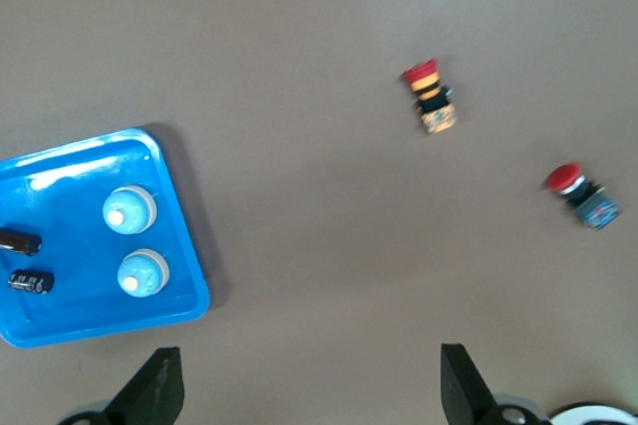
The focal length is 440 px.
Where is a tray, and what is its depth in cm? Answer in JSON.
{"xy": [50, 192], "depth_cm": 59.1}
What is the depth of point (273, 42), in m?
0.514
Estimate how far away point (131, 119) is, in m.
0.557
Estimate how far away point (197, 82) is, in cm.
53.6
